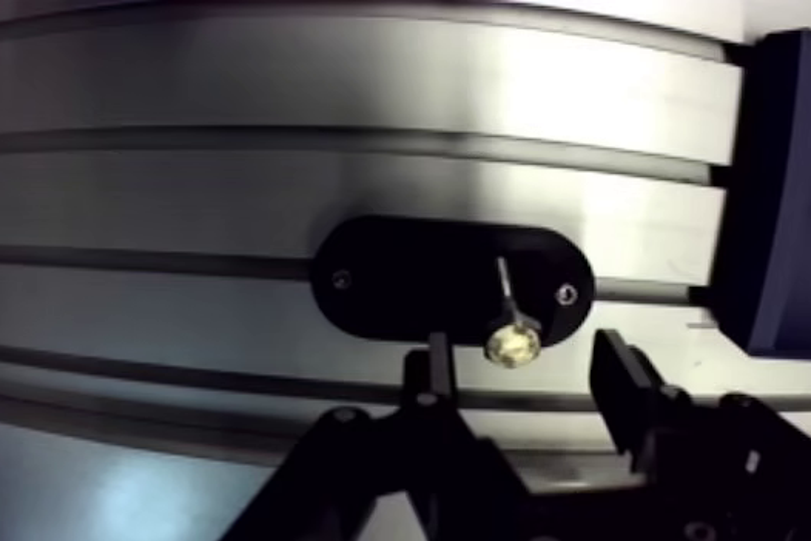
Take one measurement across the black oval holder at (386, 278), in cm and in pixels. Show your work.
True span ≈ 10.6 cm
Edges: (308, 273), (596, 290)
Span in the image = √((596 - 308)² + (290 - 273)²) = 289 px
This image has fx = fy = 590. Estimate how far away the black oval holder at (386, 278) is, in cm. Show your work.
Depth = focal length · true span / span in the image = 590 · 10.6 / 289 = 21.6 cm
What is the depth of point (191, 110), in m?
0.202
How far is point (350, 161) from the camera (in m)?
0.209
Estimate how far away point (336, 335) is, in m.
0.229
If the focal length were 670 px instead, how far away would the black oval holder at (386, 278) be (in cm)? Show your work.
Depth = focal length · true span / span in the image = 670 · 10.6 / 289 = 24.6 cm
